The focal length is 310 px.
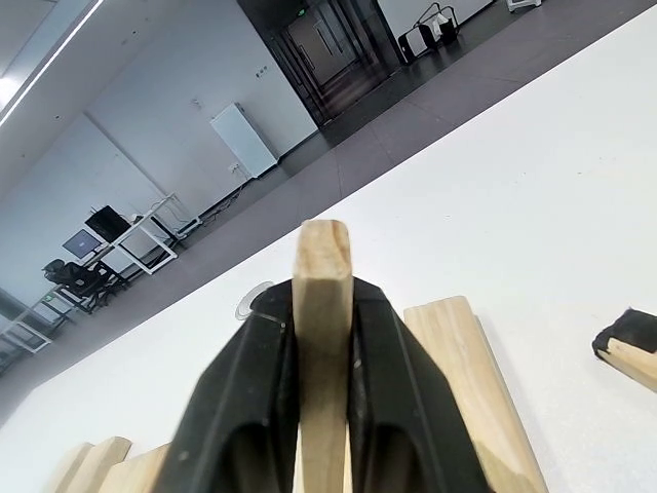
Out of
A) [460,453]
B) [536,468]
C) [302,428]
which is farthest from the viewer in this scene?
[536,468]

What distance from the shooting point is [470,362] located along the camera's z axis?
0.145 meters

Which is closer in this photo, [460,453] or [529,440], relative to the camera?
[460,453]

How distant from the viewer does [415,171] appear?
0.370 m

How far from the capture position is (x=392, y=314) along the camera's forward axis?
71 millimetres

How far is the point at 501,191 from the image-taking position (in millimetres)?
247

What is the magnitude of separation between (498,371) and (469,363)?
1.2 cm

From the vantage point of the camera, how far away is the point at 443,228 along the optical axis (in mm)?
255

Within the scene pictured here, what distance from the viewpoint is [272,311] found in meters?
0.070

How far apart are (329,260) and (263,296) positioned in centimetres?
2.0

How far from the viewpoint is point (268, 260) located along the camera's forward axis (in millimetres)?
435

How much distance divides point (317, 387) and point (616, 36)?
0.477m

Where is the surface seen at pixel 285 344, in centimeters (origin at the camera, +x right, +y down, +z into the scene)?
(-0.8, 1.7, 6.4)

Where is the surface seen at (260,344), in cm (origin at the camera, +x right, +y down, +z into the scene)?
(-1.3, 1.6, 6.2)

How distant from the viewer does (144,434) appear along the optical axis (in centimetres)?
27.8

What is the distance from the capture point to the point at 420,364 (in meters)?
0.061

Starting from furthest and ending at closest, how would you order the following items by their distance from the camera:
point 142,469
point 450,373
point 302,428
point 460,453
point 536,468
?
point 142,469
point 450,373
point 536,468
point 302,428
point 460,453

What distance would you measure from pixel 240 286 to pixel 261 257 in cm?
5.9

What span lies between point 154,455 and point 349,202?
0.332 m

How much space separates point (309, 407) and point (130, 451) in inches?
11.25

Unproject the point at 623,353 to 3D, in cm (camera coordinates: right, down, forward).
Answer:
(11.3, 3.4, 11.8)

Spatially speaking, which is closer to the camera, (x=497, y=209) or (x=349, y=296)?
(x=349, y=296)

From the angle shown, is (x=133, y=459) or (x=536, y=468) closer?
(x=536, y=468)
